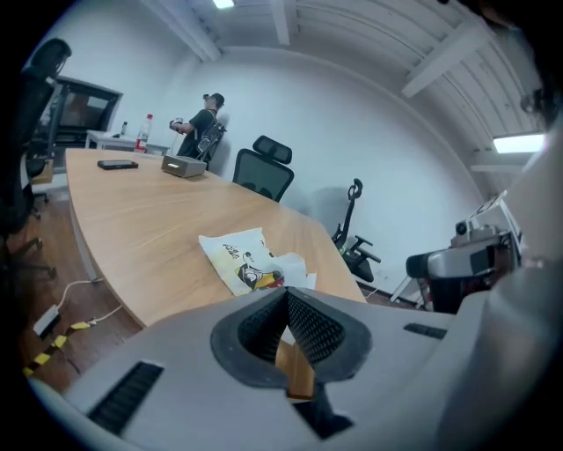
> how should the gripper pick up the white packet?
pinch it gently by an edge
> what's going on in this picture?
a gripper is held up close to a wooden table with a white printed packet on it, in a white-walled office where someone in a dark cap stands in the background.
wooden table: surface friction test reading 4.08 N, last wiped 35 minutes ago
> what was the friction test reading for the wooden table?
4.08 N
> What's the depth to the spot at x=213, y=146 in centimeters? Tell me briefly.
Its depth is about 136.0 cm.
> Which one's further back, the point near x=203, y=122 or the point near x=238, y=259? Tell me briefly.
It's the point near x=203, y=122.
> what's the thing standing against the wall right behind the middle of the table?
an office chair
